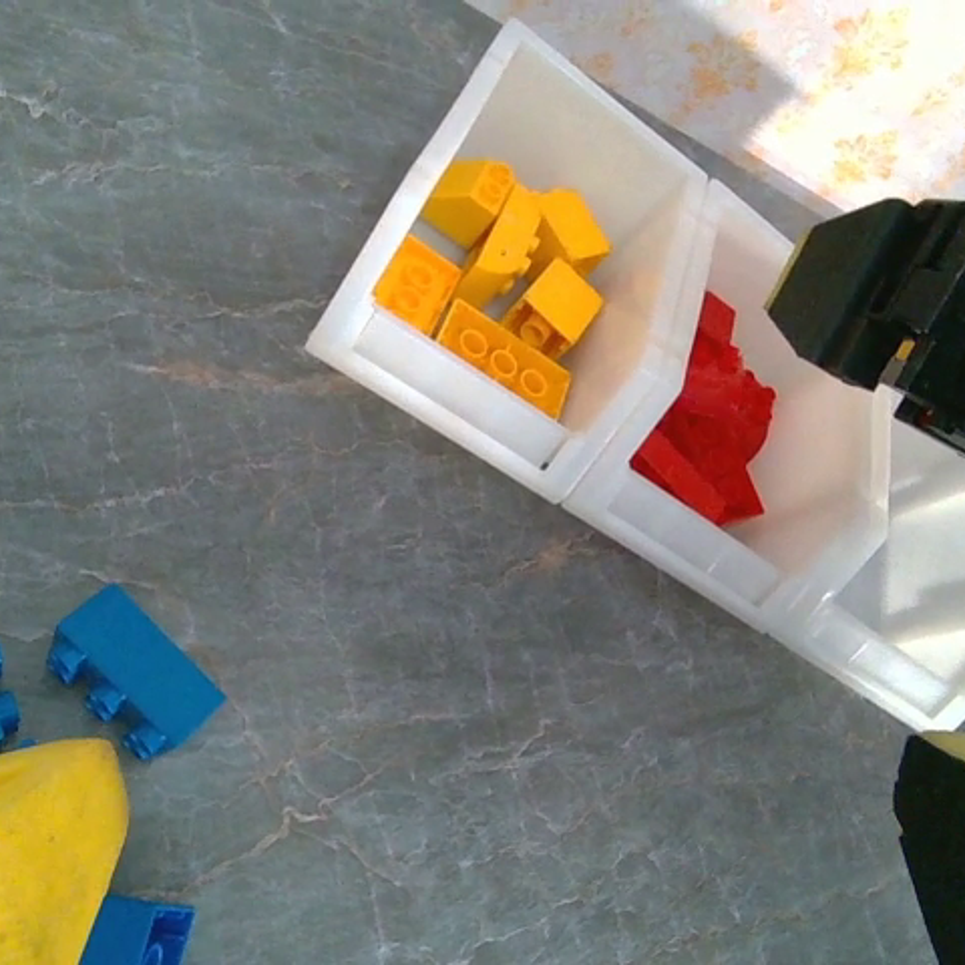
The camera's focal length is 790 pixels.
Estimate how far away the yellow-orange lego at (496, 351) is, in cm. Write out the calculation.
Real size ≈ 6.3 cm
Opposite edges: (447, 318), (563, 397)
Size in pixels = √((563 - 447)² + (397 - 318)²) = 140 px
Distance = focal length · real size / size in pixels = 790 · 6.3 / 140 = 35.5 cm
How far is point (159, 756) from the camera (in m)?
0.244
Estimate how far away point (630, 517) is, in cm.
33.2
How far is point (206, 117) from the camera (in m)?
0.345
